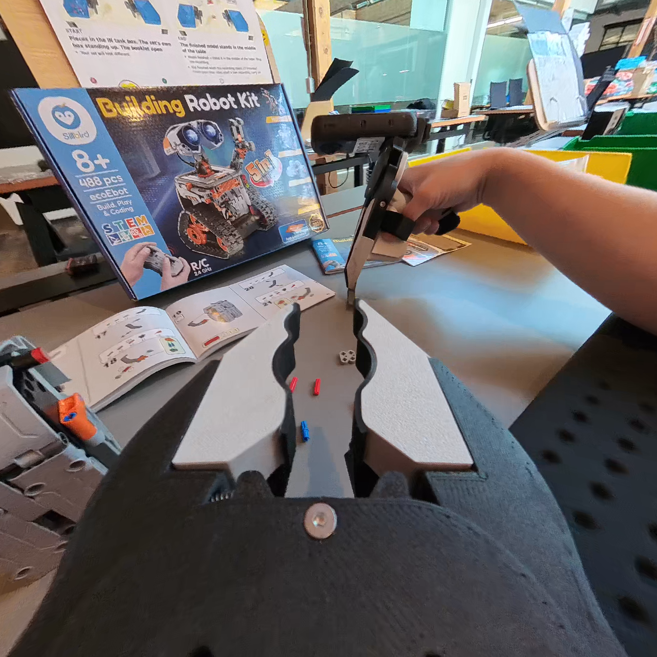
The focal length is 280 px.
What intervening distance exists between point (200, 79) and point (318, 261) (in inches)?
12.81

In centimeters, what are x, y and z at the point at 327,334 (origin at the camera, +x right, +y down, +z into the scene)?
(-0.1, 0.7, 30.0)

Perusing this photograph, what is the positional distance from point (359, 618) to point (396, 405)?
4.5 cm

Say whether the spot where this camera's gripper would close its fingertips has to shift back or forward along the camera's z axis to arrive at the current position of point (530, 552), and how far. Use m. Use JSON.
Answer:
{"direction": "back", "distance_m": 0.104}

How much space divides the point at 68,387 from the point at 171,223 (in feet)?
0.71

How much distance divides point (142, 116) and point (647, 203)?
497mm

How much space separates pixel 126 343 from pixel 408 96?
6391mm

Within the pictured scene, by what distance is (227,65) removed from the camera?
0.44m

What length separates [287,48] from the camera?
11.413 feet

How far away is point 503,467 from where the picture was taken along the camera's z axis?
6.2cm

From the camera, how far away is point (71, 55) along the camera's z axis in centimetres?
34.0

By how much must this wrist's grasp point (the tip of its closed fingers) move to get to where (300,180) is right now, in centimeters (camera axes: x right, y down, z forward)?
(-4.5, -22.6, 29.5)

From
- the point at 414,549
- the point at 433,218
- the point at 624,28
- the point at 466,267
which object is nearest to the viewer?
the point at 414,549

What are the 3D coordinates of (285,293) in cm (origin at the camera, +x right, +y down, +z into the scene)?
(-5.7, -4.7, 37.0)

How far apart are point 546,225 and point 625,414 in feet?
0.53

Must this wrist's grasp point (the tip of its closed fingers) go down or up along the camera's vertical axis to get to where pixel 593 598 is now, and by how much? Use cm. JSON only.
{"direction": "down", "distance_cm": 5.9}

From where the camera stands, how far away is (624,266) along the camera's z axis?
0.21m

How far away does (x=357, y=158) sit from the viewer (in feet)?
6.68

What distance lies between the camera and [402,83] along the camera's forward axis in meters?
4.73

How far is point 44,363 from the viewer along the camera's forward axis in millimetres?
153

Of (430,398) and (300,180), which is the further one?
(300,180)

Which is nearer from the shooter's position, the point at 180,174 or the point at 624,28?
the point at 180,174

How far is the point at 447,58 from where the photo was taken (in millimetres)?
4998

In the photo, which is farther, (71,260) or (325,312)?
(71,260)

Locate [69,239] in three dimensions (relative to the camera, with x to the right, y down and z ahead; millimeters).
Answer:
(-2729, -938, 2902)

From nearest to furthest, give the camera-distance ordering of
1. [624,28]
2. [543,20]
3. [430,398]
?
[430,398] → [543,20] → [624,28]

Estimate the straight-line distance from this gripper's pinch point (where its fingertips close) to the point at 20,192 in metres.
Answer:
1.98
